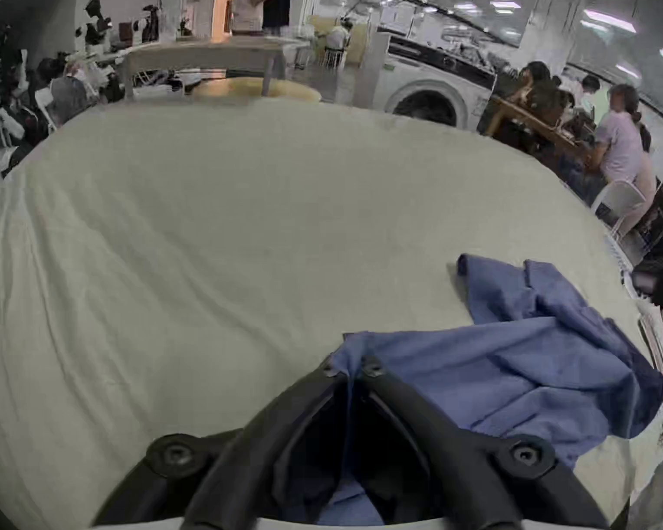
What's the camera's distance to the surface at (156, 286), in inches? 7.5 inches
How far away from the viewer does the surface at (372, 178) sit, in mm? 367 millimeters
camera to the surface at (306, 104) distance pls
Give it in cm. 61.3 centimeters
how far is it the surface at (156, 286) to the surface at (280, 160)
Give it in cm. 26.2 centimeters
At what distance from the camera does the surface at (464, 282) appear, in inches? 9.8 inches
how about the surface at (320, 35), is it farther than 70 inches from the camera yes
